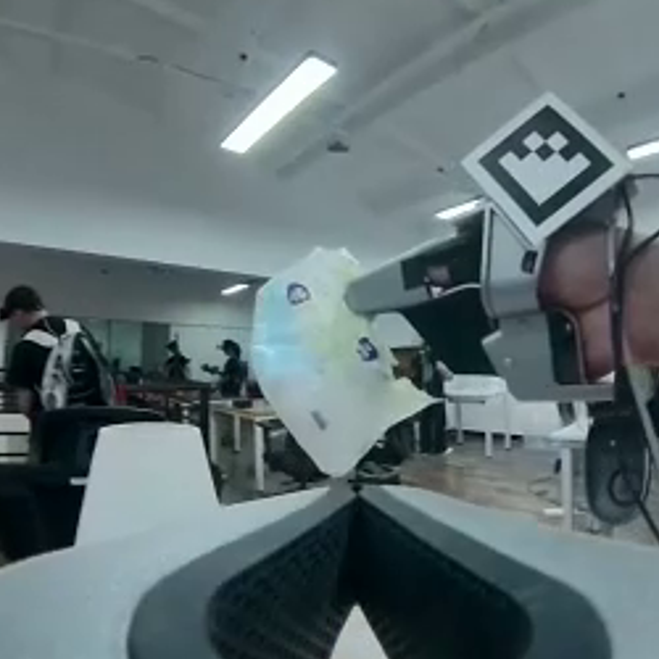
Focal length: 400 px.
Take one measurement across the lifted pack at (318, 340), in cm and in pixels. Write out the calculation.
Real size ≈ 13.6 cm
Opposite edges: (282, 272), (373, 444)
Apparent size = √((373 − 282)² + (444 − 272)²) = 195 px
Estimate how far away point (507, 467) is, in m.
3.915
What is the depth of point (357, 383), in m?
0.254
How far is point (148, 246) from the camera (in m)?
3.493
